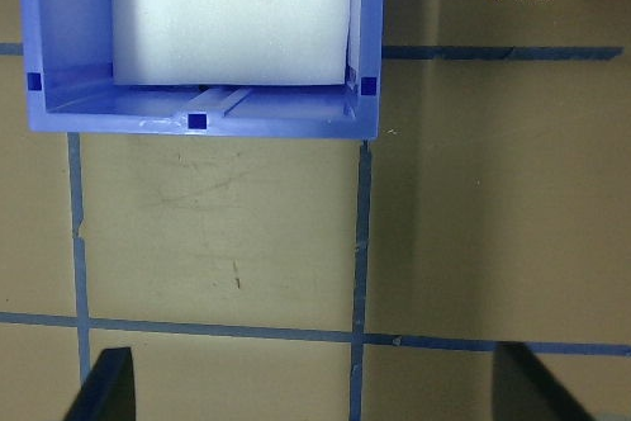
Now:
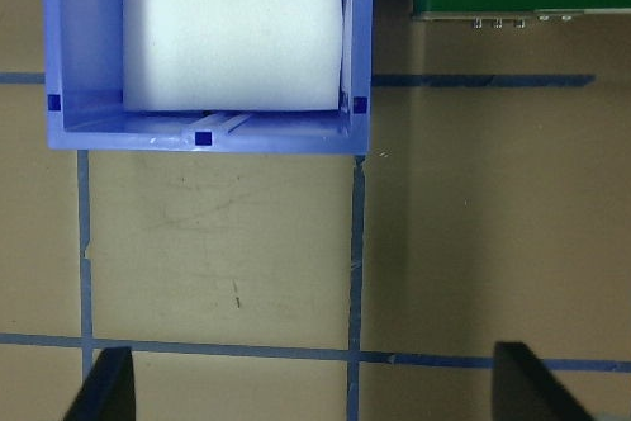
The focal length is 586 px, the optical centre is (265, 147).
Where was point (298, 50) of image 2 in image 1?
[301, 20]
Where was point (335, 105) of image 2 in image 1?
[341, 80]
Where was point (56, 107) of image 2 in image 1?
[36, 86]
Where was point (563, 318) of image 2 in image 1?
[576, 303]
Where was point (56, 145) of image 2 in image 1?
[37, 127]
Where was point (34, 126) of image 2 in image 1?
[22, 99]
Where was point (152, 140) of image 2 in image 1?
[142, 122]
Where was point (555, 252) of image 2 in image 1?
[571, 235]
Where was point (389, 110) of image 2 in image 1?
[399, 84]
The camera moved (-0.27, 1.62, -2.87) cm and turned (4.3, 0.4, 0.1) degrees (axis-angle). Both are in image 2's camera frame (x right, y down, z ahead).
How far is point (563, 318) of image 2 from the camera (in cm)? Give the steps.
Same point in image 1: (576, 303)
Lens distortion: small
With the camera's turn undone = (576, 303) rotated by (-4.3, -0.4, -0.1) degrees = (578, 350)
Disparity in y = 350 - 318 = 32 px
Pixels from centre = 350 - 147 = 203 px
Depth = (focal length × move down - pixels from centre × move ahead) / disparity = (586 × 1.62 - 203 × (-2.87)) / 32 = (949.32 - (-582.61)) / 32 = 1531.93 / 32 = 47.9 cm
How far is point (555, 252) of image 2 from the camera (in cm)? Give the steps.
Same point in image 1: (571, 235)
Lens distortion: small
With the camera's turn undone = (571, 235) rotated by (-4.3, -0.4, -0.1) degrees = (570, 280)
Disparity in y = 280 - 252 = 28 px
Pixels from centre = 280 - 147 = 133 px
Depth = (focal length × move down - pixels from centre × move ahead) / disparity = (586 × 1.62 - 133 × (-2.87)) / 28 = (949.32 - (-381.71)) / 28 = 1331.03 / 28 = 47.5 cm
